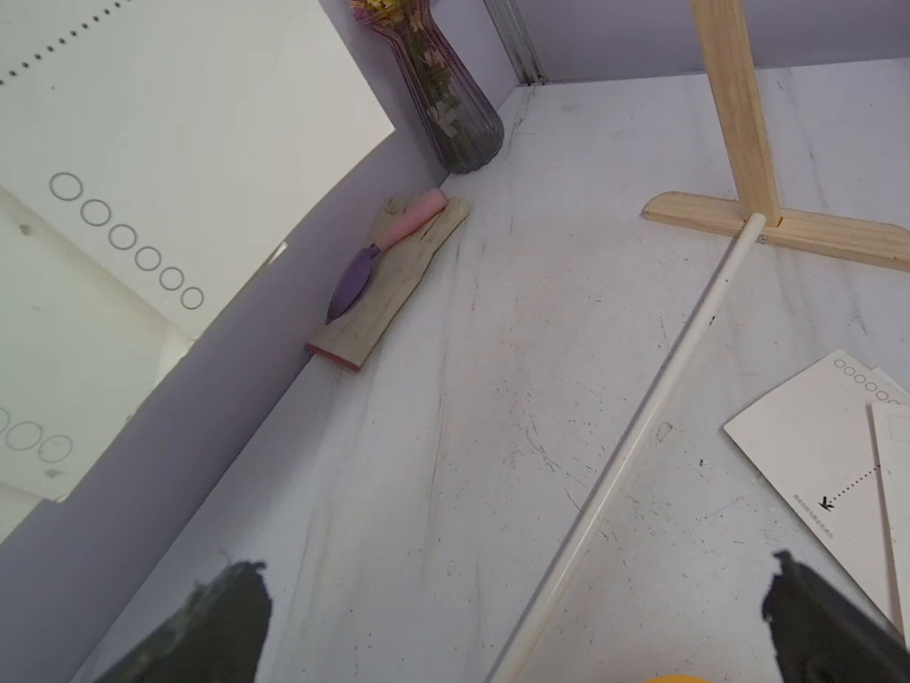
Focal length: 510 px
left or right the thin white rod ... right
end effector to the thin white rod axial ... 6.7 in
